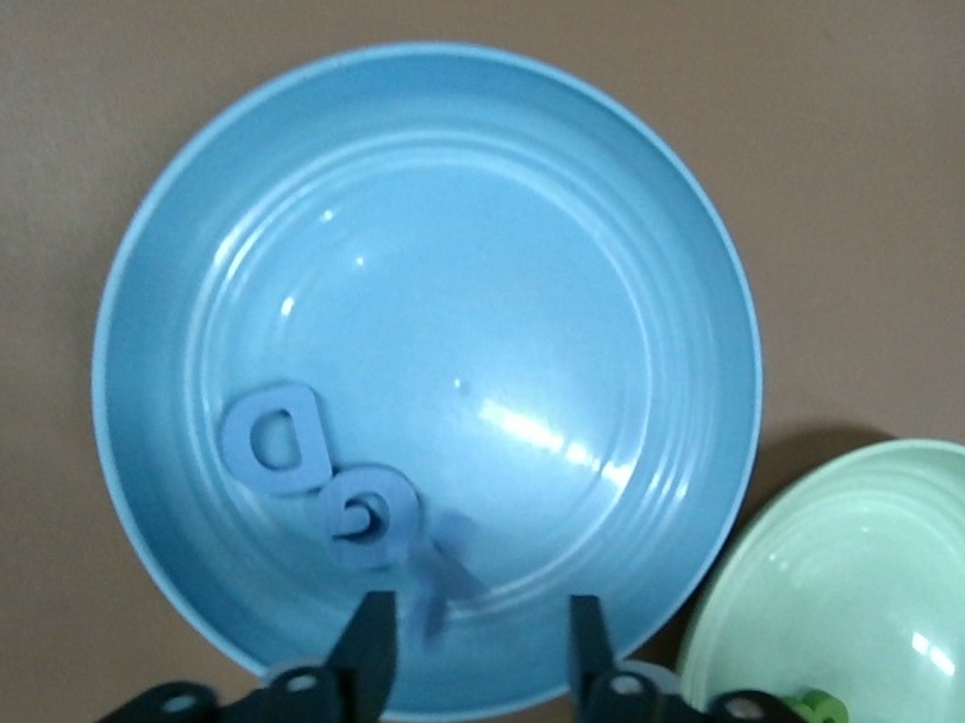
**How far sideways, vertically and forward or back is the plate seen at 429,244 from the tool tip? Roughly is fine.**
Left by 19 millimeters; up by 107 millimeters; forward by 52 millimeters.

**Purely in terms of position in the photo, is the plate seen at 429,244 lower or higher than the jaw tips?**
Higher.

